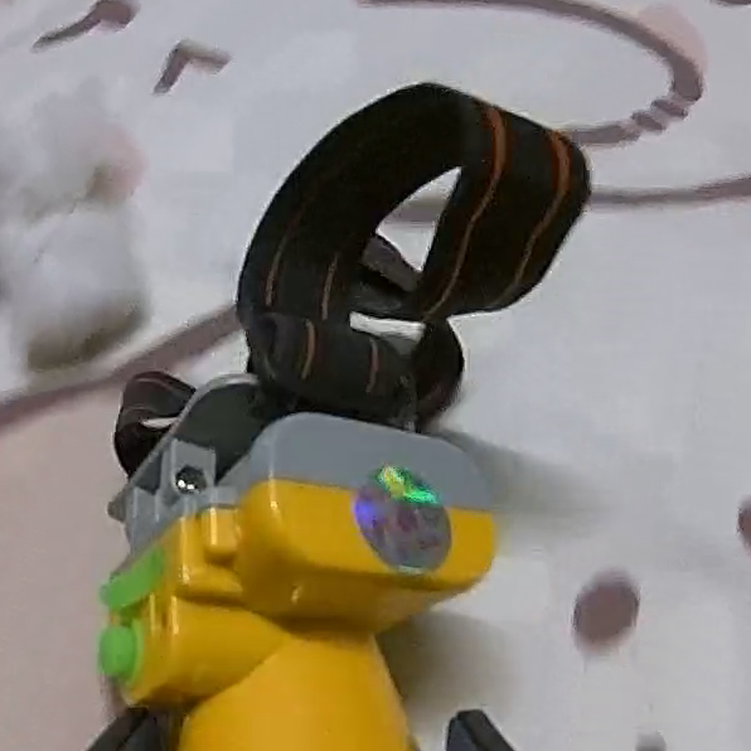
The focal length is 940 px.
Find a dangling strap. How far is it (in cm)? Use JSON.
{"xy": [321, 265], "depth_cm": 14.1}
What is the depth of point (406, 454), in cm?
13.0
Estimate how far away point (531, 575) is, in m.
0.200
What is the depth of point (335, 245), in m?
0.140
